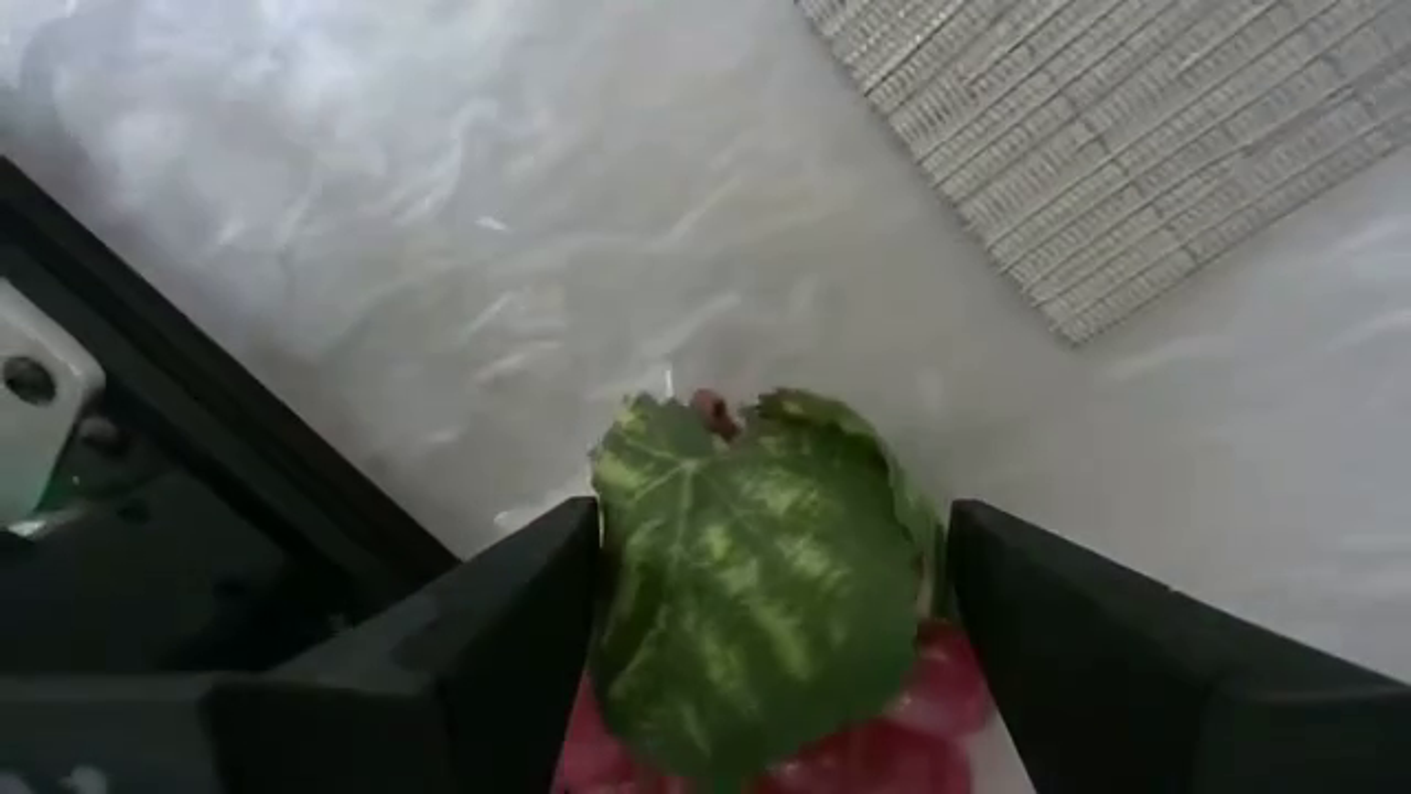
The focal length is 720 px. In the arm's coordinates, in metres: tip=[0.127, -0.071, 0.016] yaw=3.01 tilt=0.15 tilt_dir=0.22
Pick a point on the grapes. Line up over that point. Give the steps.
Grapes: pixel (759, 585)
Where the gripper would land: (777, 528)
Offset right in the image ≈ -0.001 m
Offset up in the image ≈ 0.001 m
Image right, in the arm's axes = (cos(yaw), sin(yaw)) = (cos(3.01), sin(3.01)) = (-0.991, 0.131)
Image up, in the arm's axes = (-sin(yaw), cos(yaw)) = (-0.131, -0.991)
Move = offset right × image right + offset up × image up = -0.001 × (-0.991, 0.131) + 0.001 × (-0.131, -0.991) = (0.001, -0.001) m
New position = tip + move = (0.127, -0.071) + (0.001, -0.001) = (0.128, -0.072) m
Distance to move = √(0.001² + (-0.001)²) = 0.001 m
Lined up to begin with (within 0.02 m)? 0.001 < 0.02, so yes
